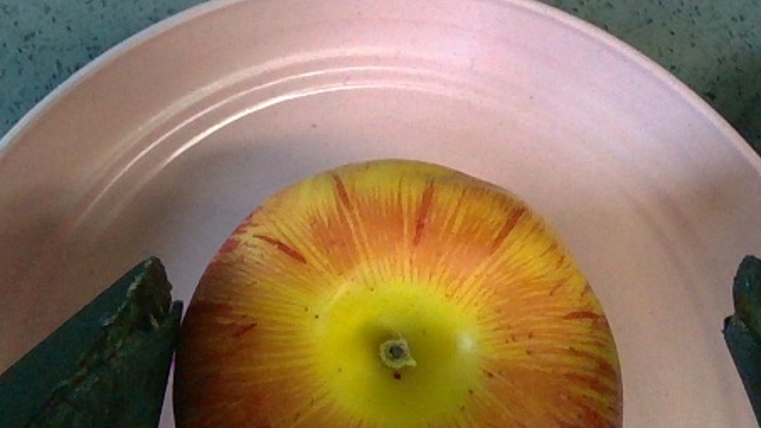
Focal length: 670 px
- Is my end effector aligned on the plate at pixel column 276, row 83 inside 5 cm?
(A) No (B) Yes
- B
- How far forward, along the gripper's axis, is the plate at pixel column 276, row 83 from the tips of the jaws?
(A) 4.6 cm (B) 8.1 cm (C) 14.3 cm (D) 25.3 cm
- B
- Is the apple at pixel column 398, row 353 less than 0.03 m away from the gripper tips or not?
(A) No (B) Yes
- B
